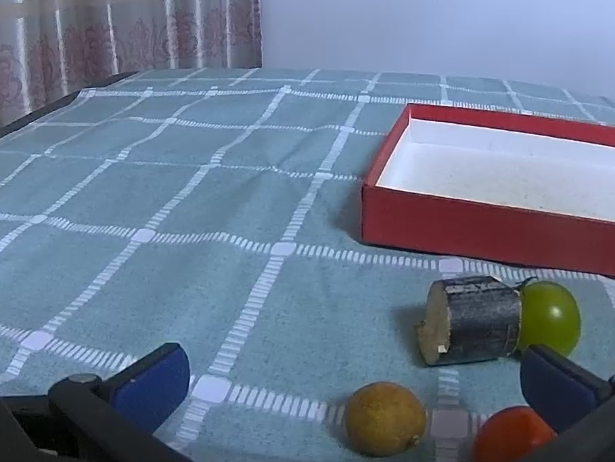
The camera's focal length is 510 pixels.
the brownish-yellow fruit seen at (382, 416) width across: 27 mm
farther of the red box seen at (503, 186) and the green fruit seen at (547, 305): The red box
the brownish-yellow fruit seen at (382, 416) range from camera: 154 mm
